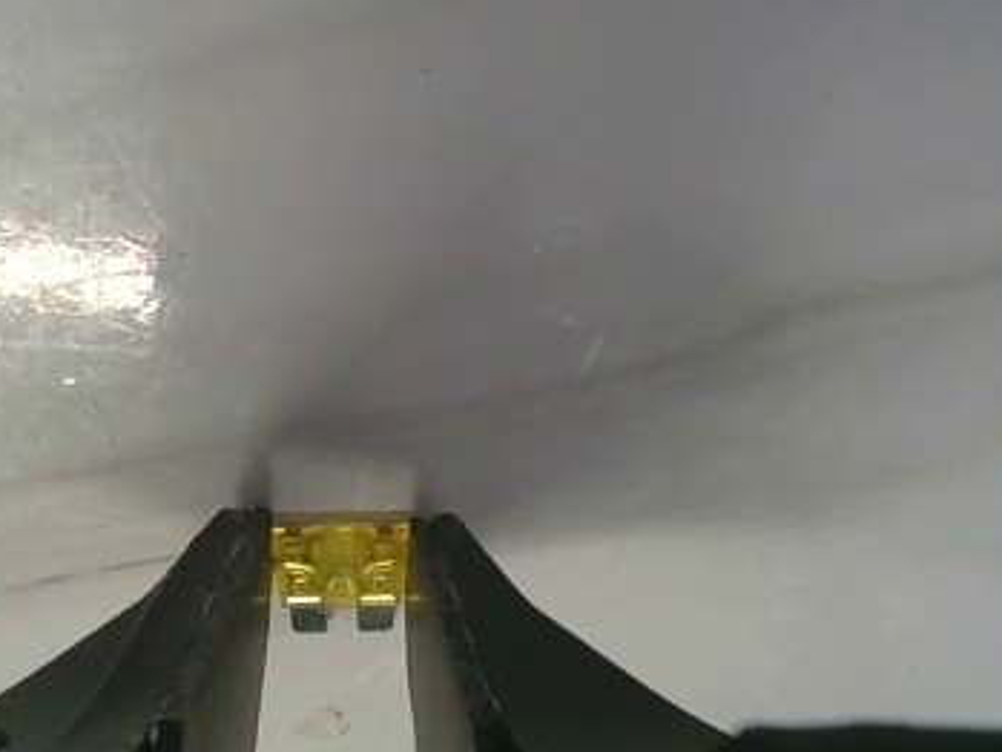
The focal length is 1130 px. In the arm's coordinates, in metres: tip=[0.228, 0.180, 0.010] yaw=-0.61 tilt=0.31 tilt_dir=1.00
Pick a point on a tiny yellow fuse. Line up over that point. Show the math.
Tiny yellow fuse: at (334, 564)
Where the gripper would land: (315, 534)
Offset right in the image ≈ 0.002 m
Offset up in the image ≈ -0.005 m
Image right, in the arm's axes = (cos(yaw), sin(yaw)) = (cos(-0.61), sin(-0.61)) = (0.820, -0.573)
Image up, in the arm's axes = (-sin(yaw), cos(yaw)) = (0.573, 0.820)
Move = offset right × image right + offset up × image up = 0.002 × (0.820, -0.573) + (-0.005) × (0.573, 0.820) = (-0.001, -0.005) m
Target = tip + move = (0.228, 0.180) + (-0.001, -0.005) = (0.227, 0.175) m
Length of the move = √((-0.001)² + (-0.005)²) = 0.005 m
Lined up already (within 0.02 m)? 0.005 < 0.02, so yes
